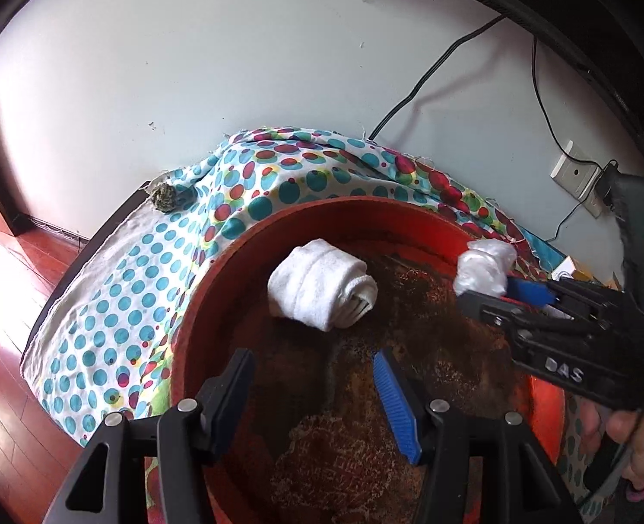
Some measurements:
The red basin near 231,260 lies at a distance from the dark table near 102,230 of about 16.8 inches.
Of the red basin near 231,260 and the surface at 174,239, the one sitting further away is the surface at 174,239.
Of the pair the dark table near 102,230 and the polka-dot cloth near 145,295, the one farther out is the dark table.
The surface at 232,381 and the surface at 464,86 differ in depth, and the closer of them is the surface at 232,381.
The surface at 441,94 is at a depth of 11.6 inches.
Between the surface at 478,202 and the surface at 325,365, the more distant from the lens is the surface at 478,202.
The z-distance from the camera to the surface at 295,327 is 7.4 inches.
